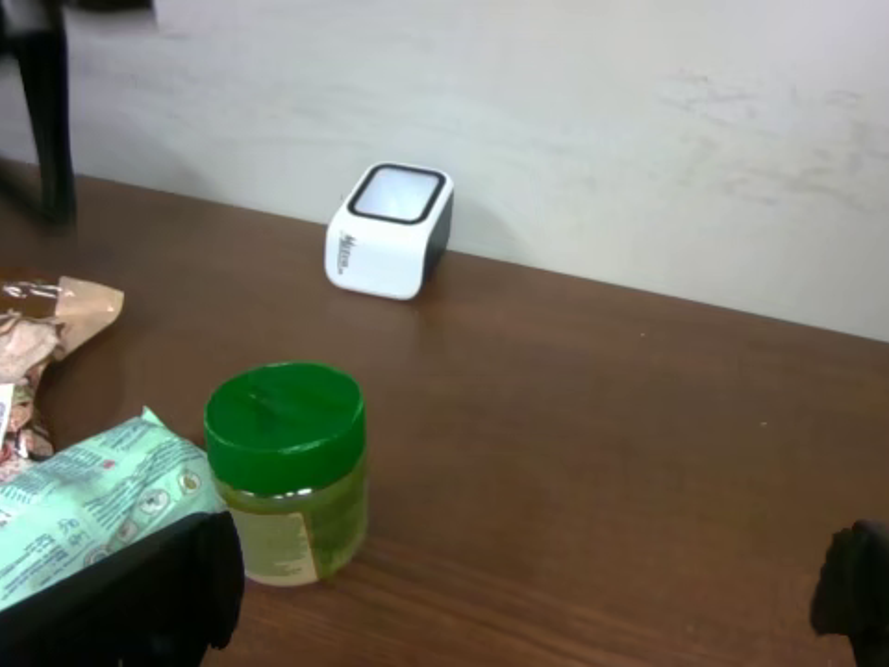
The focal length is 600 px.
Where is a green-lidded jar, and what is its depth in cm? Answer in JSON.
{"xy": [284, 414], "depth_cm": 25.5}
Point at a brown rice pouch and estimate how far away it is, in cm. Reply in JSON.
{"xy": [21, 315], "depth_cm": 41.4}
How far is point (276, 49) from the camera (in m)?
0.601
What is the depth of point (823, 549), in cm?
34.1
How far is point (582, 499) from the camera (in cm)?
35.3
